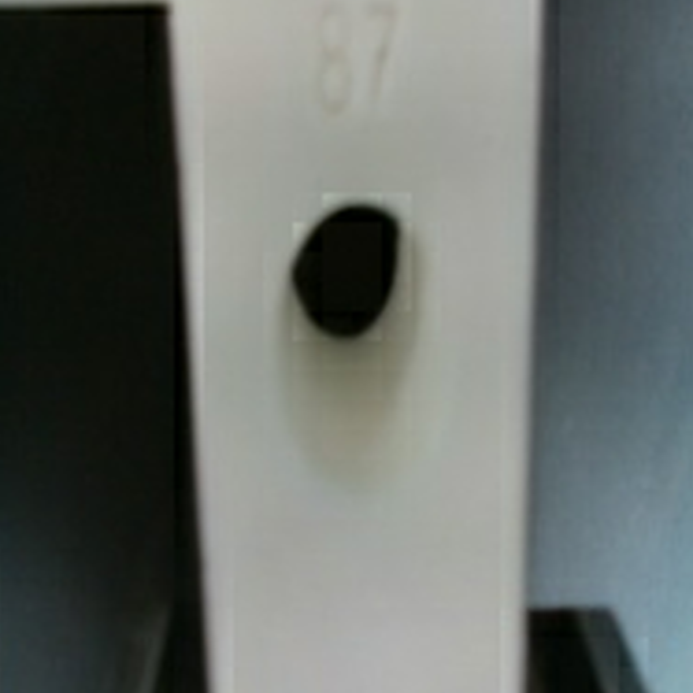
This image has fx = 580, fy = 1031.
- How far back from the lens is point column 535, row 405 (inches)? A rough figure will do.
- I'd say 3 inches.
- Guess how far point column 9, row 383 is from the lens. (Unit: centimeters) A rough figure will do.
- Maybe 8 centimeters.
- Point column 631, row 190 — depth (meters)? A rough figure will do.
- Roughly 0.08 meters.
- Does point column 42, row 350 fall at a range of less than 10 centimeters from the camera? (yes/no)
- Yes.
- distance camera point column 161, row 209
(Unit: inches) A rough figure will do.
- 3 inches.
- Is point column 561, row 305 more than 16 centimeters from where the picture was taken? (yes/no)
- No.
